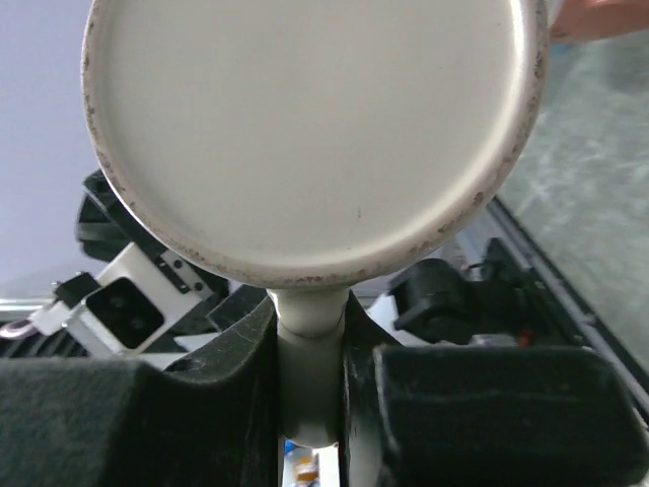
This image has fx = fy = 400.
Q1. Tell me which of the point at column 438, row 321 and the point at column 220, row 347 is more distant from the lens.
A1. The point at column 438, row 321

Q2. Checking: how far is the point at column 463, row 131 from the point at column 412, row 220?
A2. About 0.7 inches

Q3. how far away is the point at column 463, row 131 from the camera in this shot
A3. About 2.9 inches

Q4. What distance is the point at column 17, row 205 from the camera at?
A4. About 26.4 inches

Q5. Under 7.4 inches from the camera, the point at column 403, row 187? Return a boolean.
A5. True

